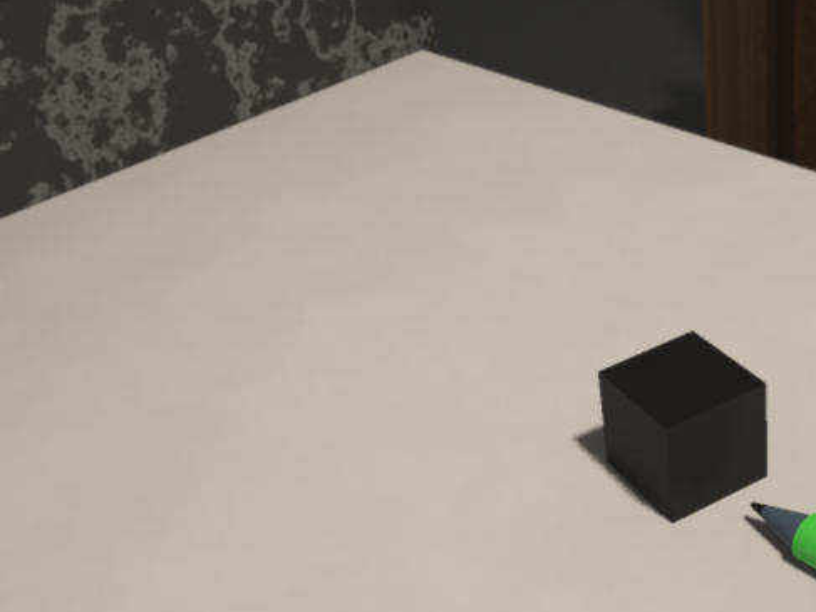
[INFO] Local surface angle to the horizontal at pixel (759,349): 0°
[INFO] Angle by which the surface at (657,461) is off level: 90°
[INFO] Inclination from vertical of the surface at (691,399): 90°
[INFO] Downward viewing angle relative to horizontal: 31°
